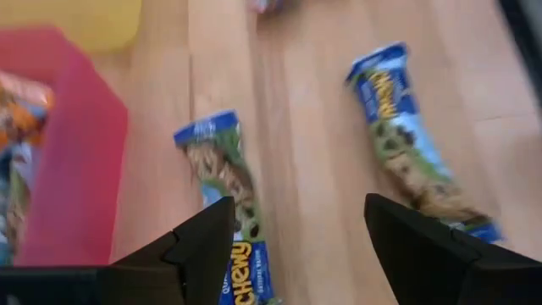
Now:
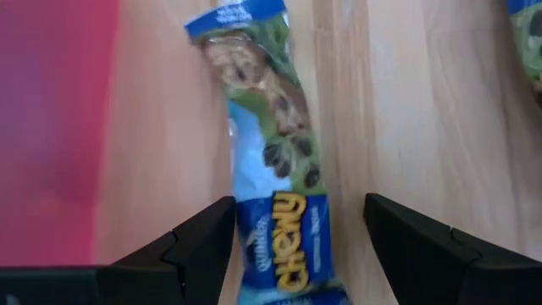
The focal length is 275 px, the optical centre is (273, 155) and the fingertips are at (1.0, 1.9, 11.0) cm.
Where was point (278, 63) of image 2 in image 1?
[232, 159]
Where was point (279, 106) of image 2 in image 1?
[232, 187]
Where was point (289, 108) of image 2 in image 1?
[239, 187]
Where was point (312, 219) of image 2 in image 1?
[256, 258]
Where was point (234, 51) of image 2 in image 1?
[204, 153]
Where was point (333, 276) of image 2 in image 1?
[273, 296]
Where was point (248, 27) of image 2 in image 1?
[213, 137]
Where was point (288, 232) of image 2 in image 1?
[241, 267]
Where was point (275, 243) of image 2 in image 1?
[233, 274]
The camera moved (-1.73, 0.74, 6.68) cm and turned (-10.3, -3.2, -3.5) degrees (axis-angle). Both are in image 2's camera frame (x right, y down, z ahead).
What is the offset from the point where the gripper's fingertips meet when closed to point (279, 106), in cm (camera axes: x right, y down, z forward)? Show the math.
In image 1: (232, 187)
Lens distortion: small
With the camera's turn undone = (232, 187) rotated by (10.3, 3.2, 3.5) degrees = (247, 135)
Disparity in x = 247 - 279 = -32 px
Pixels from centre = 247 - 273 = -26 px
Depth = (focal length × move right - pixels from centre × move ahead) / disparity = (275 × (-1.73) - (-26) × 6.68) / (-32) = (-475.75 - (-173.68)) / (-32) = -302.07 / (-32) = 9.4 cm
Right of the camera = (x - centre x) × depth / focal length = (279 - 273) × 9.4 / 275 = 0.2 cm
Down from the camera = (y - centre y) × depth / focal length = (106 - 155) × 9.4 / 275 = -1.7 cm
Offset = (right, down, depth) - fingertips = (0.2, -1.7, 9.4) - (1.0, 1.9, 11.0) = (-0.8, -3.6, -1.6) cm
Between the fingers? no
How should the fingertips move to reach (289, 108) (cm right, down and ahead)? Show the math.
In image 1: (239, 187)
Lens distortion: small
With the camera's turn undone = (239, 187) rotated by (10.3, 3.2, 3.5) degrees = (254, 136)
Disparity in x = 254 - 289 = -35 px
Pixels from centre = 254 - 273 = -19 px
Depth = (focal length × move right - pixels from centre × move ahead) / disparity = (275 × (-1.73) - (-19) × 6.68) / (-35) = (-475.75 - (-126.92)) / (-35) = -348.83 / (-35) = 10.0 cm
Right of the camera = (x - centre x) × depth / focal length = (289 - 273) × 10.0 / 275 = 0.6 cm
Down from the camera = (y - centre y) × depth / focal length = (108 - 155) × 10.0 / 275 = -1.7 cm
Offset = (right, down, depth) - fingertips = (0.6, -1.7, 10.0) - (1.0, 1.9, 11.0) = (-0.4, -3.6, -1.0) cm
Between the fingers? no
